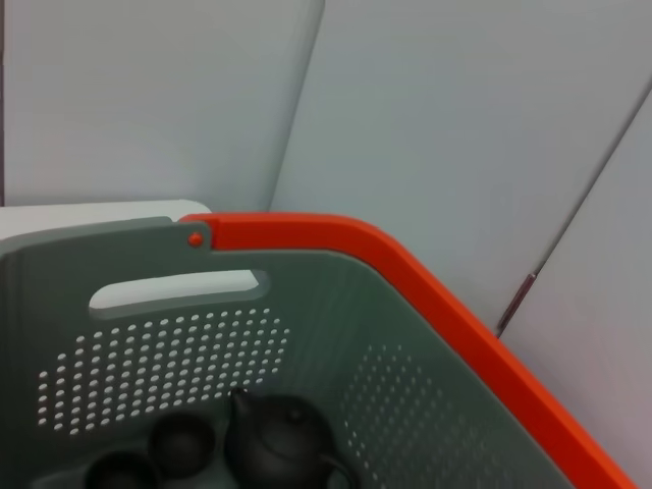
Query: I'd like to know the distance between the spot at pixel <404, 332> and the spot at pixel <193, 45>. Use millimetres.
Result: about 377 millimetres
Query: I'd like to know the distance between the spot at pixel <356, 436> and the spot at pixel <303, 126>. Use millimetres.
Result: about 374 millimetres
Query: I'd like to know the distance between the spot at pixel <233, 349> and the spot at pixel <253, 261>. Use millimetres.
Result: about 82 millimetres
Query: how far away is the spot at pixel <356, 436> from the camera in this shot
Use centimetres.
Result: about 46.4 centimetres
